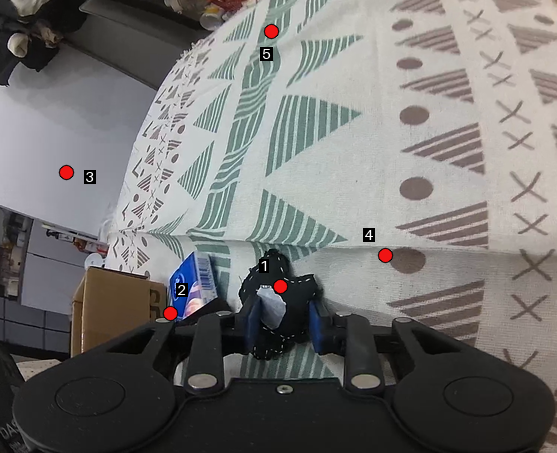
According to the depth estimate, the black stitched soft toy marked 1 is 143 millimeters from the camera.
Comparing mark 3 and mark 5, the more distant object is mark 3.
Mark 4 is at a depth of 128 millimeters.
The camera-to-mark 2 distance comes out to 270 millimeters.
